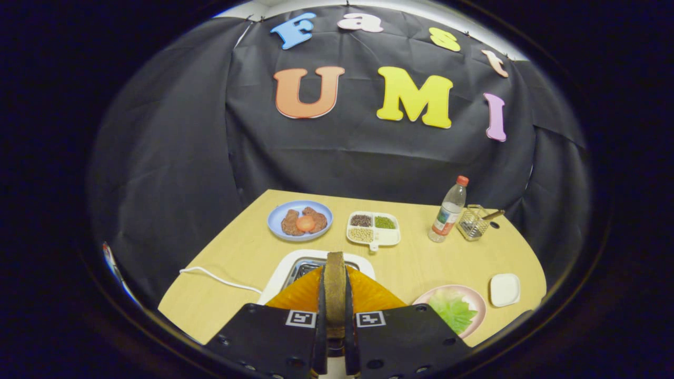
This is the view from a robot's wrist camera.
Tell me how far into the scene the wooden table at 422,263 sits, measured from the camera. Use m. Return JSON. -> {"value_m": 0.371}
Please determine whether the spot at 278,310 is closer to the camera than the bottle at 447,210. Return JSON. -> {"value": true}
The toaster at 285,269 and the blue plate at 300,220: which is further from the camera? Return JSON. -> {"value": "blue plate"}
